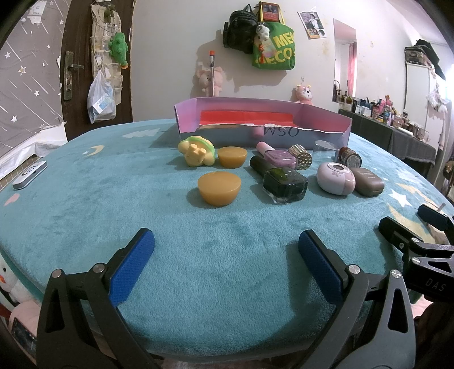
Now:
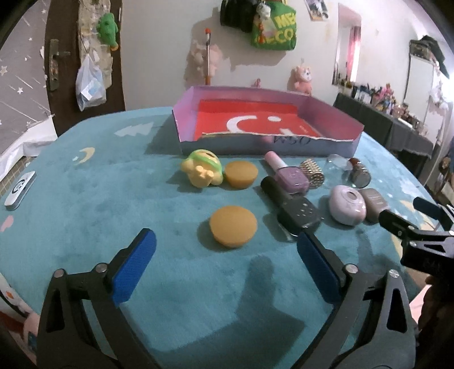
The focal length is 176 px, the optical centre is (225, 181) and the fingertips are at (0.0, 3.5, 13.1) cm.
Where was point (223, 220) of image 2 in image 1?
[210, 180]
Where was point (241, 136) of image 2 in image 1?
[234, 127]
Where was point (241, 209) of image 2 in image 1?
[227, 173]
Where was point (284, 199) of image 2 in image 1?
[269, 169]
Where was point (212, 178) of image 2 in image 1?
[205, 155]
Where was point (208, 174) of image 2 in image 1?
[201, 151]
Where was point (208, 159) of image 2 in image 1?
[202, 140]
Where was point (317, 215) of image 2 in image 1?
[302, 178]
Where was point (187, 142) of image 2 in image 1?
[186, 133]
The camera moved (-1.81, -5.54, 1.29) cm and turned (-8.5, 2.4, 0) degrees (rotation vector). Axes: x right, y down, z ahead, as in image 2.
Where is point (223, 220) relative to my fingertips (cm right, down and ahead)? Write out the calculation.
Match in image 1: (210, 180)
Lens distortion: small
Without the rotation = (210, 180) rotated by (8.5, -2.4, 0) degrees = (202, 154)
Shift in y = 154 − 220 = -66 px
Pixels from centre = 154 − 181 = -27 px
Depth = (focal length × move down − pixels from centre × move ahead) ÷ shift = (176 × (-5.54) − (-27) × 1.29) ÷ (-66) = (-975.04 − (-34.83)) ÷ (-66) = -940.21 ÷ (-66) = 14.2 cm
Right of the camera ≈ -0.2 cm
Down from the camera ≈ 3.3 cm
From the fingertips = (right, down, depth) − fingertips = (-0.2, 3.3, 14.2) − (0.0, 3.5, 13.1) = (-0.2, -0.2, 1.1) cm
If I closed now, would that point be between the fingertips? maybe
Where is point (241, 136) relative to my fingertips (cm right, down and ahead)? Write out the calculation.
Match in image 1: (234, 127)
Lens distortion: small
Without the rotation = (234, 127) rotated by (8.5, -2.4, 0) degrees = (227, 97)
Shift in y = 97 − 136 = -39 px
Pixels from centre = 97 − 181 = -84 px
Depth = (focal length × move down − pixels from centre × move ahead) ÷ shift = (176 × (-5.54) − (-84) × 1.29) ÷ (-39) = (-975.04 − (-108.36)) ÷ (-39) = -866.68 ÷ (-39) = 22.2 cm
Right of the camera ≈ 2.1 cm
Down from the camera ≈ -5.9 cm
From the fingertips = (right, down, depth) − fingertips = (2.1, -5.9, 22.2) − (0.0, 3.5, 13.1) = (2.1, -9.4, 9.1) cm
If I closed now, would that point be between the fingertips? no
